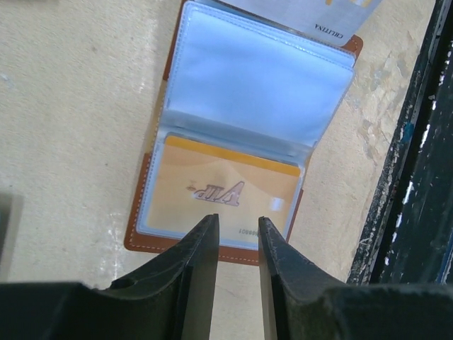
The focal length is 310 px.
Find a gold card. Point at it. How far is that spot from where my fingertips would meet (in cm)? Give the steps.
Where the fingertips would meet: at (237, 222), depth: about 14.8 cm
Gold card: at (214, 180), depth: about 17.9 cm
Forward = object depth - fingertip depth = 17.9 - 14.8 = 3.1 cm
Right of the fingertips: about -1.5 cm
Down from the fingertips: about -2.0 cm
Straight-line distance = sqrt(forward^2 + right^2 + down^2) = sqrt(3.1^2 + (-1.5)^2 + (-2.0)^2) = 4.0 cm
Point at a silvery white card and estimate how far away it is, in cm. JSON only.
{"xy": [329, 20], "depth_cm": 14.7}
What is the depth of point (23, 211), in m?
0.162
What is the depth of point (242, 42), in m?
0.148
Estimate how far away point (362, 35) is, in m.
0.205
